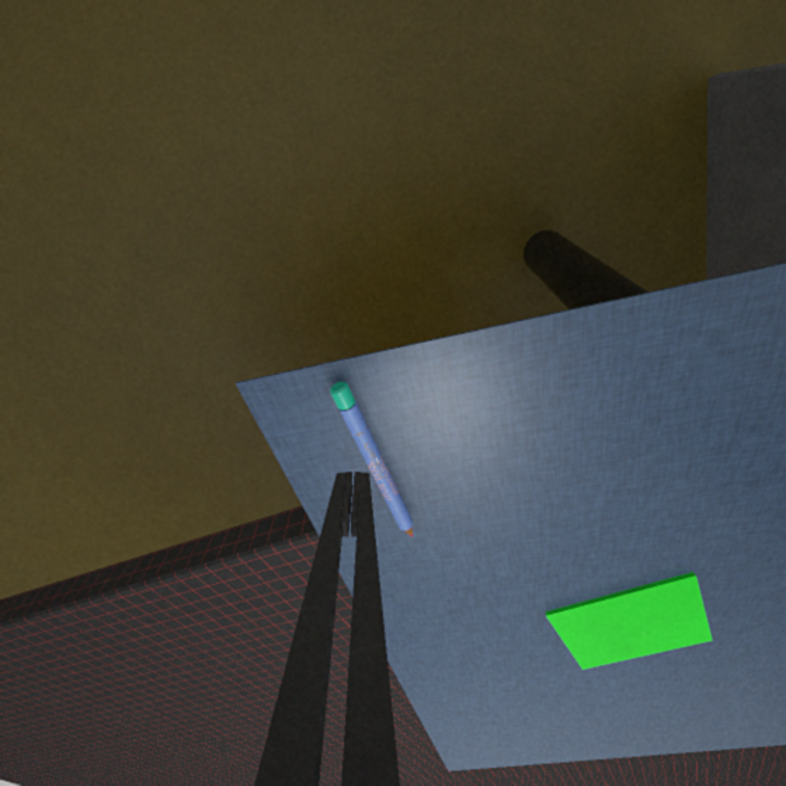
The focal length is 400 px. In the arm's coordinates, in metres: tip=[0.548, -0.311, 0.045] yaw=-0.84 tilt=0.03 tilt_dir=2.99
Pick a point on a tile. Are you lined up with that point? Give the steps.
Tile: pixel (633, 622)
Spot straight below the gripper: (359, 421)
Error right in the image ≈ 0.202 m
Error up in the image ≈ -0.192 m
Image right, in the arm's axes = (cos(yaw), sin(yaw)) = (cos(-0.84), sin(-0.84)) = (0.667, -0.745)
Image up, in the arm's axes = (-sin(yaw), cos(yaw)) = (0.745, 0.667)
Move = error right · image right + error up · image up = 0.202 · (0.667, -0.745) + (-0.192) · (0.745, 0.667) = (-0.008, -0.279) m
New position = tip + move = (0.548, -0.311) + (-0.008, -0.279) = (0.540, -0.590) m
Length of the move = √((-0.008)² + (-0.279)²) = 0.279 m
Lined up (within 0.02 m)? 0.279 ≥ 0.02, so no
